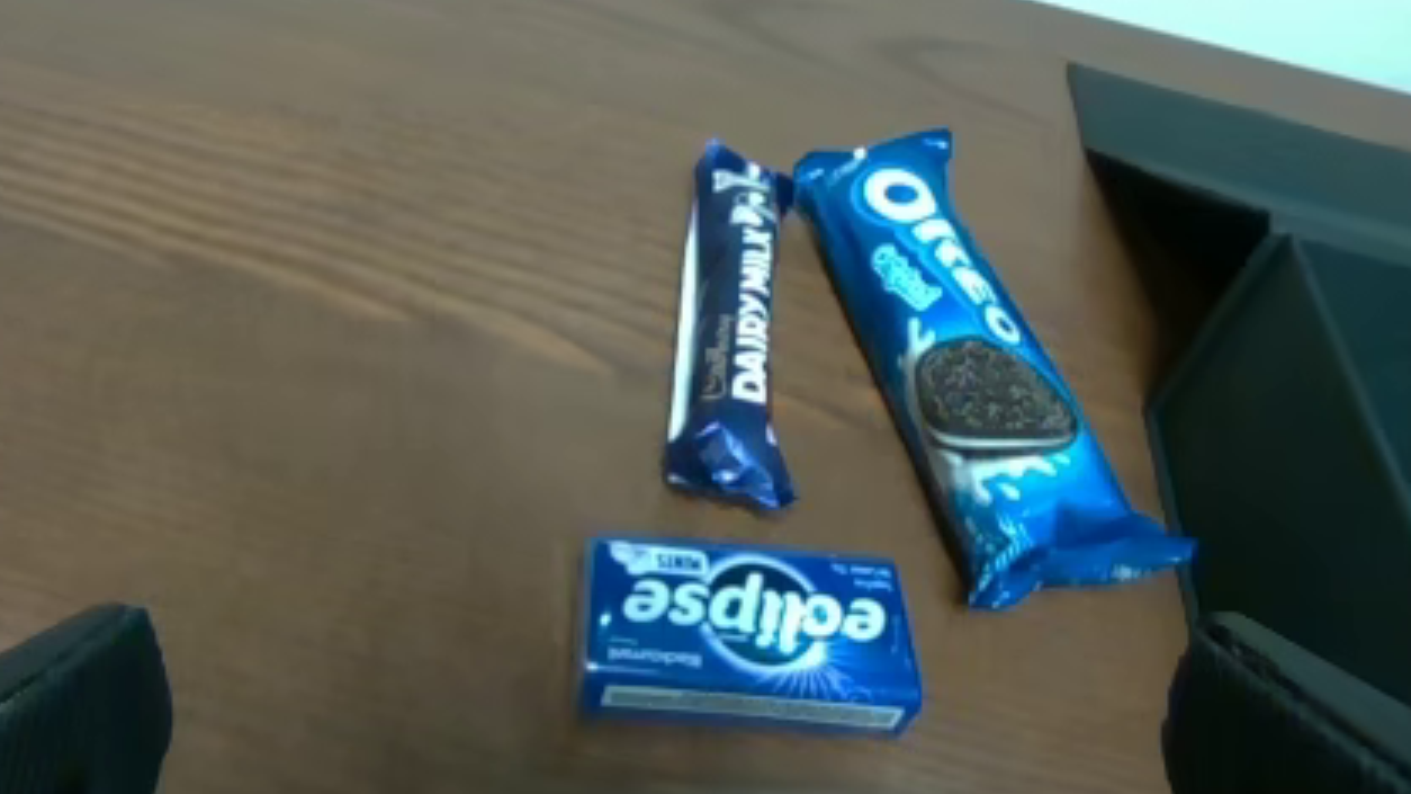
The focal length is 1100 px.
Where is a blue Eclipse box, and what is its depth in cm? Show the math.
Position in the image: (737, 633)
Opposite edges: (585, 623), (908, 645)
Apparent size = √((908 − 585)² + (645 − 623)²) = 324 px
Real size ≈ 7.5 cm
Distance from the camera = focal length × real size ÷ apparent size = 1100 × 7.5 ÷ 324 = 25.5 cm
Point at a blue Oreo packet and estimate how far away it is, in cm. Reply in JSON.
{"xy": [1044, 528], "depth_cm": 27.0}
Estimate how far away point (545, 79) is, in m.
0.445
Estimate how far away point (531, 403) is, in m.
0.314
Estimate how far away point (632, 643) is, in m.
0.238
